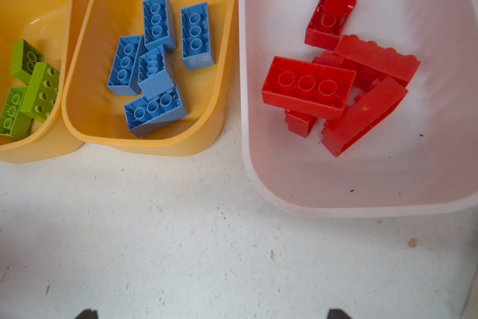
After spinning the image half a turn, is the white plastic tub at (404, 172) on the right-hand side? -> no
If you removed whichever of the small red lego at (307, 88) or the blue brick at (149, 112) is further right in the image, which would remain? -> the blue brick
